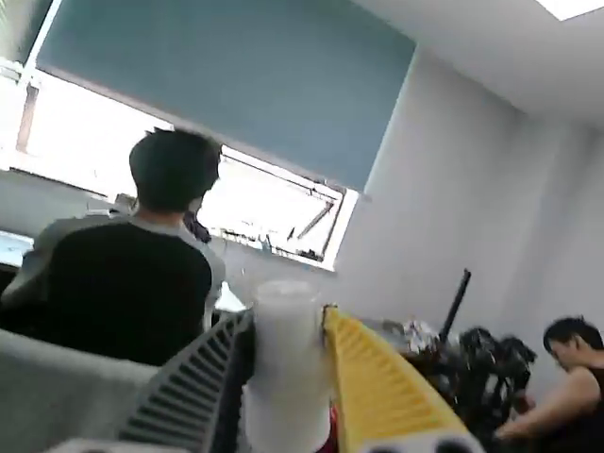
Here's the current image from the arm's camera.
Checking: how far is the blue roller blind located at (218, 85) from my camera right now?
Somewhere near 2.1 m.
depth of the point at (311, 83)
Looks like 2.3 m.
Tell me which of the point at (192, 90) and the point at (350, 273) is more distant from the lens.
The more distant is the point at (350, 273).
Depth check: is the point at (301, 111) in front of the point at (92, 67) from the camera's point of view?
No
I'm wondering how far the blue roller blind located at (218, 85) is from the point at (243, 29).
About 0.3 m.
